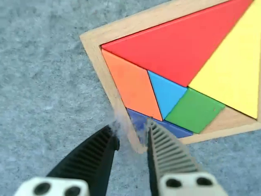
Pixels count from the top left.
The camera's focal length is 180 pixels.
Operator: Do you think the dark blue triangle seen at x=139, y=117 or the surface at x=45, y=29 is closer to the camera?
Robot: The surface at x=45, y=29.
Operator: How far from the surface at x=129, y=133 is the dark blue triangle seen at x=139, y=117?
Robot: 21mm.
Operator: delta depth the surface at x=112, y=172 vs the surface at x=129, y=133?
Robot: 43mm.
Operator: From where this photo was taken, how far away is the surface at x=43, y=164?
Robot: 205mm.
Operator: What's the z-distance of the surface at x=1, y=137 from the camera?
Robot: 186mm.
